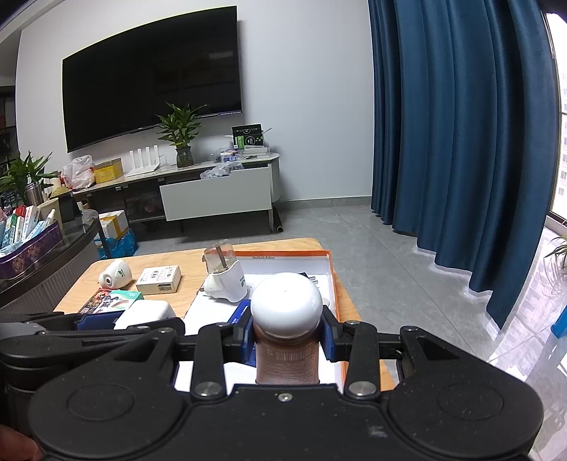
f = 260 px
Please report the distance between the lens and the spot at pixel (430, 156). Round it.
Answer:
111 cm
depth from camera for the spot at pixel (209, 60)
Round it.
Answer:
135 cm
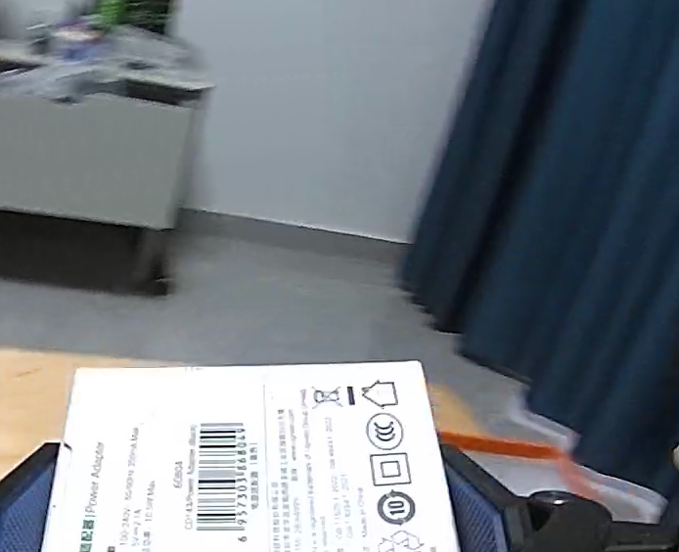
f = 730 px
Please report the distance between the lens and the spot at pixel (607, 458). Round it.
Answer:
136 cm
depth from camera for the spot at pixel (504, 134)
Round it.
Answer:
170 cm
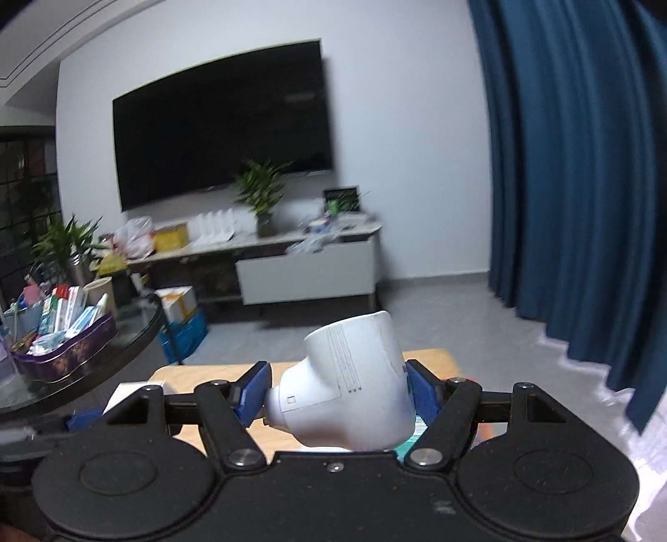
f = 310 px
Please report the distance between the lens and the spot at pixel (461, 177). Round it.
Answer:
164 cm
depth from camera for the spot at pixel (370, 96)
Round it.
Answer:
150 cm
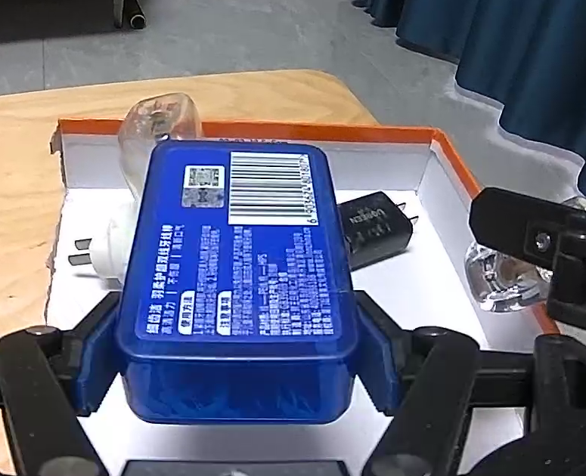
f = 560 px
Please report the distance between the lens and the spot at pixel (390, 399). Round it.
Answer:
11 cm
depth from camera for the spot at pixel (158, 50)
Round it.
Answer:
124 cm
